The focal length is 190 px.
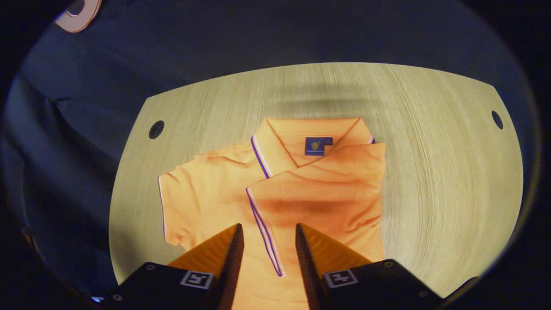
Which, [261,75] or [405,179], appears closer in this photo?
[405,179]

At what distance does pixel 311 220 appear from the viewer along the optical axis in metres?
0.21

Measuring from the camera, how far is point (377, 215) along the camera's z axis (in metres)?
0.19

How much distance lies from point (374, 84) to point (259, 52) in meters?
0.24

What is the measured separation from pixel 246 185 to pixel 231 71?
30.2cm

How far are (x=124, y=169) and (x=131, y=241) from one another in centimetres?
23.1

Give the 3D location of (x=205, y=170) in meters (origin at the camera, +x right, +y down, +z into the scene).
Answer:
(-0.116, 0.030, 0.282)

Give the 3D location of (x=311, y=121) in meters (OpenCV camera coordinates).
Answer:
(0.057, -0.060, 0.278)

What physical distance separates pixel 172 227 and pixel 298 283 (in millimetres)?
224

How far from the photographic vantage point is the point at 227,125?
1.051ft

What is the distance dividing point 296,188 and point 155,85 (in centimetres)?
49.3

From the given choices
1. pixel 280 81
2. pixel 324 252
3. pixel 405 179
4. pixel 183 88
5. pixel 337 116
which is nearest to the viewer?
pixel 324 252

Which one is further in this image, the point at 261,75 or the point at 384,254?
the point at 261,75

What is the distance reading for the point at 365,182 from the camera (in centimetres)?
21.7

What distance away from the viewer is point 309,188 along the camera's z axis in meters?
0.23

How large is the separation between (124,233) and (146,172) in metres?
0.21

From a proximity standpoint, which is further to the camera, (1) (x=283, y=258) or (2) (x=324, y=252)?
(1) (x=283, y=258)

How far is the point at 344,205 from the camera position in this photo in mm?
211

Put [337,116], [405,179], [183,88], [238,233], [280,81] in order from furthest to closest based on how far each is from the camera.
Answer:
[183,88]
[280,81]
[337,116]
[405,179]
[238,233]

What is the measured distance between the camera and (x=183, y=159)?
0.31m

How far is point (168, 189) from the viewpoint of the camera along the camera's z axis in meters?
0.28

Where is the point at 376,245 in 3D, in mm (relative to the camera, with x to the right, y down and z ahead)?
(125, 125, 171)

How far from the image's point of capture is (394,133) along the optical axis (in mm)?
239
